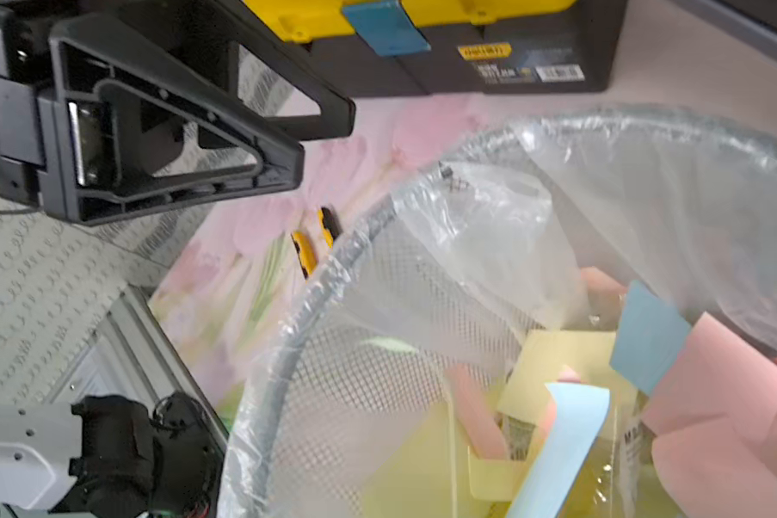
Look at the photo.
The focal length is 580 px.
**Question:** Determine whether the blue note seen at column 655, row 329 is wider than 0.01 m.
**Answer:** yes

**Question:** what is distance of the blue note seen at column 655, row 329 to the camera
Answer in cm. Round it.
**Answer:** approximately 29 cm

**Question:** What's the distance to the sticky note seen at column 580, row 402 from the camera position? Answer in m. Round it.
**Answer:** approximately 0.25 m

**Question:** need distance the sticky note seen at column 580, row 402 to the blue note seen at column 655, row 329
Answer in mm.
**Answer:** approximately 61 mm

